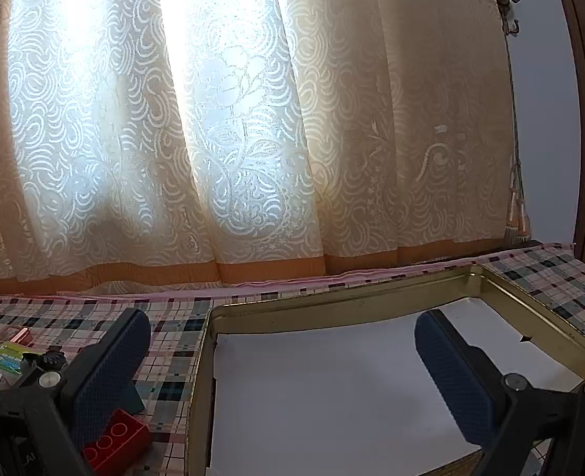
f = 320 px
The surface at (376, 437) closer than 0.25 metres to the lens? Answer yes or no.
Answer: Yes
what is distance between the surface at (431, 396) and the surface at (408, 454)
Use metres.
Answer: Approx. 0.059 metres
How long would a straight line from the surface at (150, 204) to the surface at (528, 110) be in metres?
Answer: Approx. 0.654 metres
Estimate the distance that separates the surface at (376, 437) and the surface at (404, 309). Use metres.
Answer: Approx. 0.162 metres
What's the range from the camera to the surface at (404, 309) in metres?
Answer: Approx. 0.323 metres
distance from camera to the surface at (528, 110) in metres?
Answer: Approx. 0.445 metres
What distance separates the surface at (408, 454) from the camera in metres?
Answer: Approx. 0.167 metres
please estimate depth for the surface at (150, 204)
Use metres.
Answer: Approx. 0.379 metres
